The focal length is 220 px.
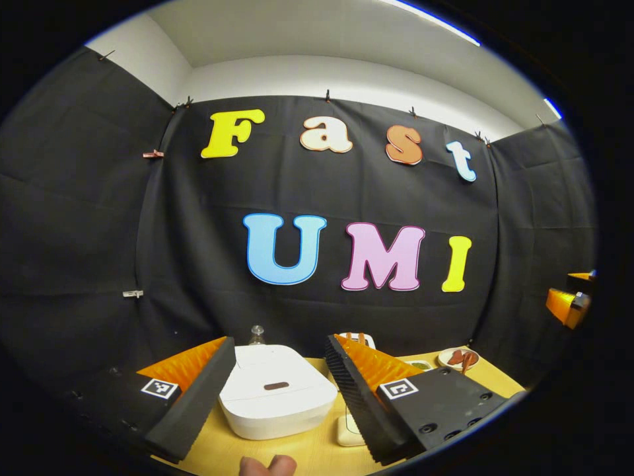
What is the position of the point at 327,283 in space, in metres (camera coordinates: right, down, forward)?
(0.048, 0.205, 0.833)

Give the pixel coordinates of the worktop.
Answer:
(310, 453)

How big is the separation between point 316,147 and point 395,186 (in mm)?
402

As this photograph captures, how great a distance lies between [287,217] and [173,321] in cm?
78.0

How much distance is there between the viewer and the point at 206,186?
0.811m

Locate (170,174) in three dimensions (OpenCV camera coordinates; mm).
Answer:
(-683, -356, 792)

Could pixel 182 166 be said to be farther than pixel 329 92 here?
No

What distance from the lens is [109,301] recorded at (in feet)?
1.642

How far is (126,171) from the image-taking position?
1.954 feet

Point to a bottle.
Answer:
(255, 334)

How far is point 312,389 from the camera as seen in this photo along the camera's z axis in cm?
36.7

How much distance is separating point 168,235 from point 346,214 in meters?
0.805

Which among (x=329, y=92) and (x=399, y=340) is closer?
(x=399, y=340)

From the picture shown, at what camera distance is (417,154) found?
90.5 cm

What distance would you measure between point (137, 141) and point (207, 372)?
3.660 feet

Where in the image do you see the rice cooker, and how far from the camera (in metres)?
[277,399], 0.318 metres

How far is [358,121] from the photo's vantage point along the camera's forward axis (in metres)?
0.897

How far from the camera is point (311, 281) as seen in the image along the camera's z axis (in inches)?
32.53

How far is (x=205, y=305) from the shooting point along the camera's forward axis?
0.779 metres

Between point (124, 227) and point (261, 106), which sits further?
point (261, 106)
